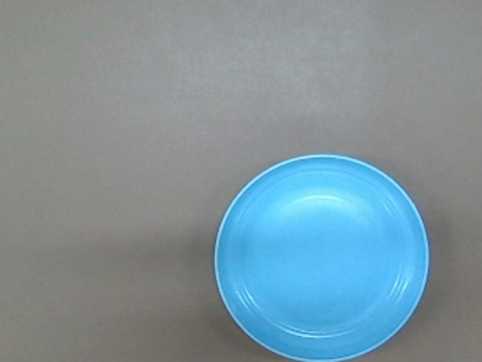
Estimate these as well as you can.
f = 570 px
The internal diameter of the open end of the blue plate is 0.18 metres.
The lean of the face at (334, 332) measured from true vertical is 58 deg.
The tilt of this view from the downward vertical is 5 deg.
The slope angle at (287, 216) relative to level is 1 deg.
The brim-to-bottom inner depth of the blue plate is 0.02 metres.
